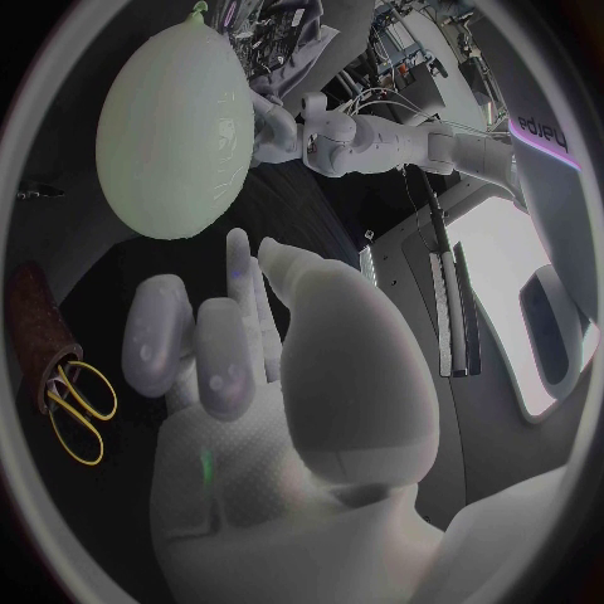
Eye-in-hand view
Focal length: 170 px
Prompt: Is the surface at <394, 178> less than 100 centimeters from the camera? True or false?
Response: False.

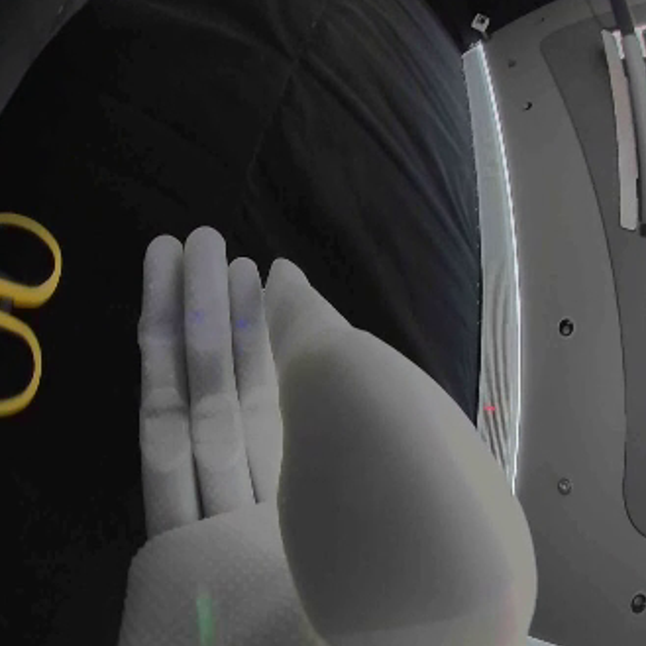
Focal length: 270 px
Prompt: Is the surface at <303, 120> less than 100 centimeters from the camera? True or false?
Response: True.

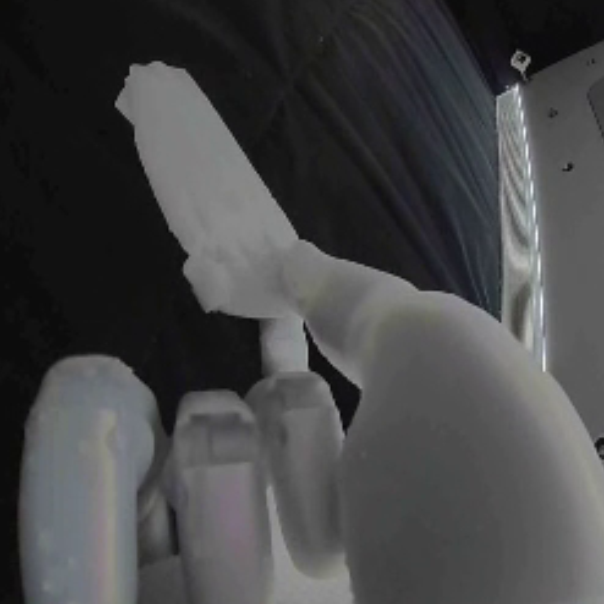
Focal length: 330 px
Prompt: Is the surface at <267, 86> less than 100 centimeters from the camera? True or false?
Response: True.

